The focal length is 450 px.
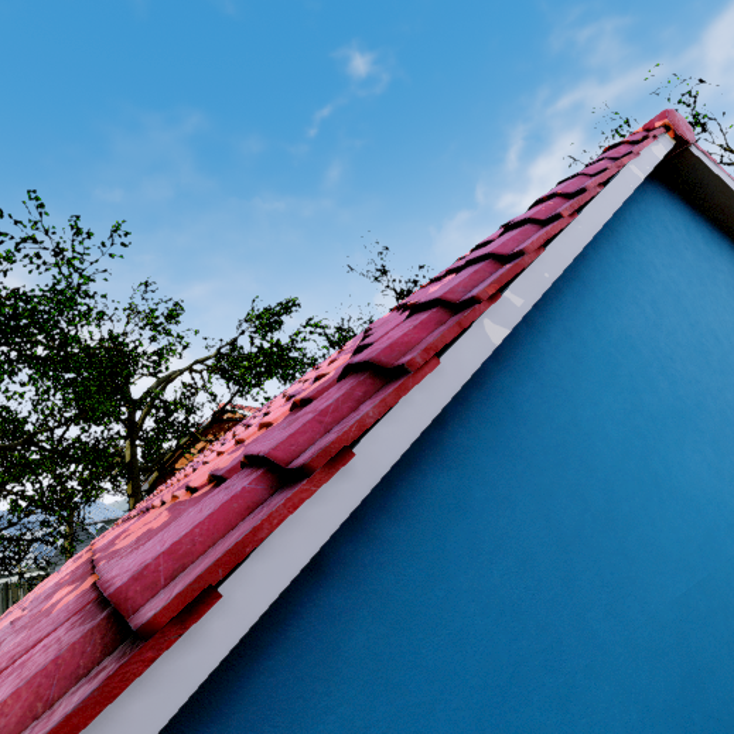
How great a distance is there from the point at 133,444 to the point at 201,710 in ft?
62.4

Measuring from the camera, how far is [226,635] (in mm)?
1060

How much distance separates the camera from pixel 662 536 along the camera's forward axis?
7.95 feet

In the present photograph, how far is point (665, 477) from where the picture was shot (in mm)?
2605

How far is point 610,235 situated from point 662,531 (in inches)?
78.0

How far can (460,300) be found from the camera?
1.88 metres

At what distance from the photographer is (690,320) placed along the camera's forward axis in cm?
341

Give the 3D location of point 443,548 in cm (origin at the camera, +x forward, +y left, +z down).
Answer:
(175, -29, 68)

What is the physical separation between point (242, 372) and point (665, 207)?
543 inches

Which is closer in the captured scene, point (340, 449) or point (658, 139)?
point (340, 449)

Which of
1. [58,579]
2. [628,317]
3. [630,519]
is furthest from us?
[58,579]

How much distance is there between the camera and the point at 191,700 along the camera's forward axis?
1242 mm

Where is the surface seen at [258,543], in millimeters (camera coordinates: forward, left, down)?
(1141, 267, 429)

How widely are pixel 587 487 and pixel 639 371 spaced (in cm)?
102

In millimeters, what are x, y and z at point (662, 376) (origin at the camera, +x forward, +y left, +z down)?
(2941, -1920, 58)

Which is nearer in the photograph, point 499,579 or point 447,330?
point 447,330

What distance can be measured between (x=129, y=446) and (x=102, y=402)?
388cm

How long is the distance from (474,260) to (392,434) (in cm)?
122

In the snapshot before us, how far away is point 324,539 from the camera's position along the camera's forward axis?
4.04ft

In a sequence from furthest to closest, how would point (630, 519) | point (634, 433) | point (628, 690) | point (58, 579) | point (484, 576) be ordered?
point (58, 579)
point (634, 433)
point (630, 519)
point (628, 690)
point (484, 576)

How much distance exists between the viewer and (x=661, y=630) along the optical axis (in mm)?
2205

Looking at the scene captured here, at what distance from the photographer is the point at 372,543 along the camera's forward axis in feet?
5.31

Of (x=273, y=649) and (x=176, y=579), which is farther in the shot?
(x=273, y=649)
